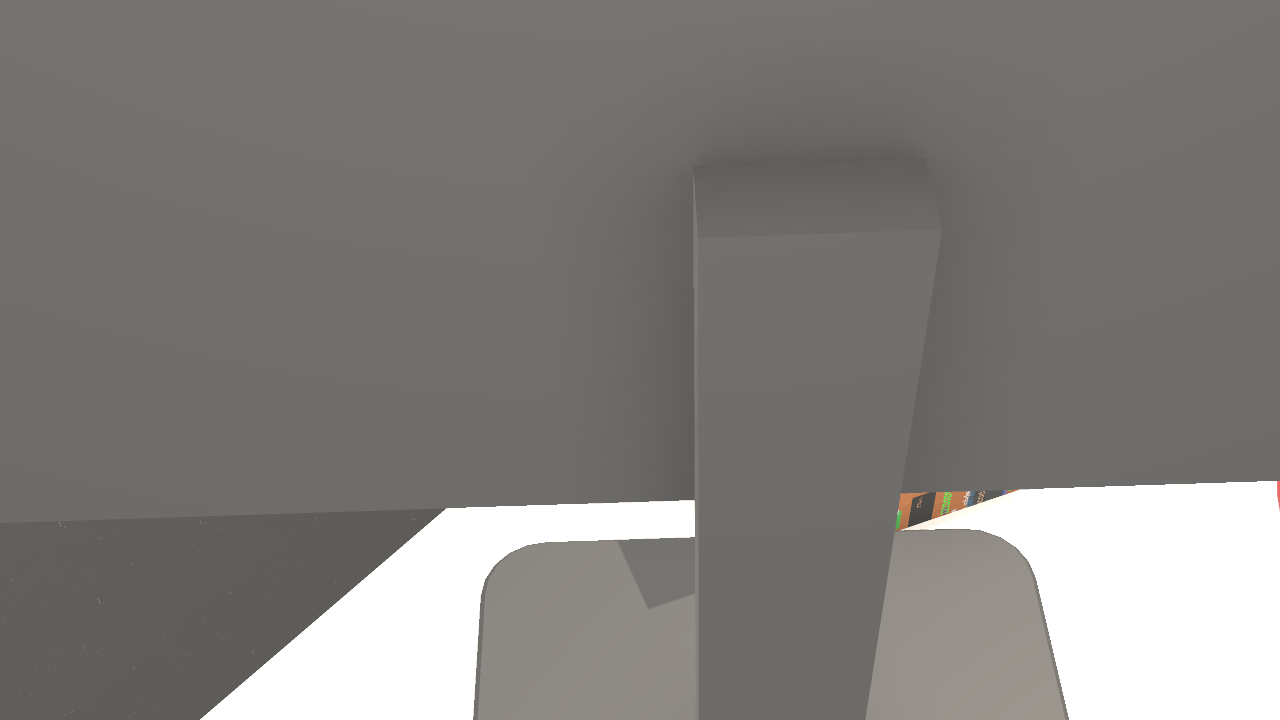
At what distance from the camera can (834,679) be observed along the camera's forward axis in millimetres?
485

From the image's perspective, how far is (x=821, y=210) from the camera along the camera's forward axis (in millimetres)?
350

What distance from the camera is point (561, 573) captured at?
24.02 inches

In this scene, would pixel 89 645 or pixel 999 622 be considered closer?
pixel 999 622

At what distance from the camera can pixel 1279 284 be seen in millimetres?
396

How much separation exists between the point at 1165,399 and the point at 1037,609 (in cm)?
18.4

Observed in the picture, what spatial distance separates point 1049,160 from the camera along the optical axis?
1.195 ft

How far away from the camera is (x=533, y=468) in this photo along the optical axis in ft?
1.464

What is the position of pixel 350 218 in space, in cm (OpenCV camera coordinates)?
(-7.1, -3.5, 37.4)

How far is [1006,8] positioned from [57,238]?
0.232m

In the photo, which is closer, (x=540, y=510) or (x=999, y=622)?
(x=999, y=622)

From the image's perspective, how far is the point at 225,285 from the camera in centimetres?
39.0

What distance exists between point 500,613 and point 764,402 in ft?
0.804

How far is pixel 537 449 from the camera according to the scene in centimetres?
44.0

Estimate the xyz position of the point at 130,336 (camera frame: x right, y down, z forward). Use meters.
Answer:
(-0.134, -0.006, 0.403)

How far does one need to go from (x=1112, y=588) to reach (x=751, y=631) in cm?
21.2

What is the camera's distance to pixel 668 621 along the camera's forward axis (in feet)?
1.946

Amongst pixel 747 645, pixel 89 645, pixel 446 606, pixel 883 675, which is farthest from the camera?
pixel 89 645

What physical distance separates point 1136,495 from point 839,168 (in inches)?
13.35

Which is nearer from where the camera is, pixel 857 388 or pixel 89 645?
pixel 857 388

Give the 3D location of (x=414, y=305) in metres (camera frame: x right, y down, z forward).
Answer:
(-0.058, -0.014, 0.396)

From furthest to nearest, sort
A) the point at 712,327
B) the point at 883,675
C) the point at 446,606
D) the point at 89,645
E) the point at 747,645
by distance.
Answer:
1. the point at 89,645
2. the point at 446,606
3. the point at 883,675
4. the point at 747,645
5. the point at 712,327

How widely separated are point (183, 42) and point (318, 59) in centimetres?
2.9
